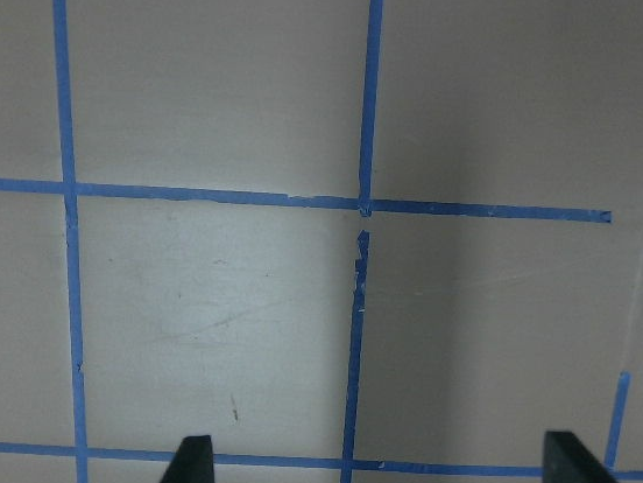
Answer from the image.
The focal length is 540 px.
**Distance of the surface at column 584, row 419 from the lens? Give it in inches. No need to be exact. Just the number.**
19

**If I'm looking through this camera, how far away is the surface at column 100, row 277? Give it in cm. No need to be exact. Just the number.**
46

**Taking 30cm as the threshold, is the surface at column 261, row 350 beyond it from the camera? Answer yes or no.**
Yes

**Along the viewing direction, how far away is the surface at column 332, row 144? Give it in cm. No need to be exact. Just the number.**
43

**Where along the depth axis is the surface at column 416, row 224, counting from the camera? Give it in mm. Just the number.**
445

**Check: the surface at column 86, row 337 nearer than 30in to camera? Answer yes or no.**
Yes

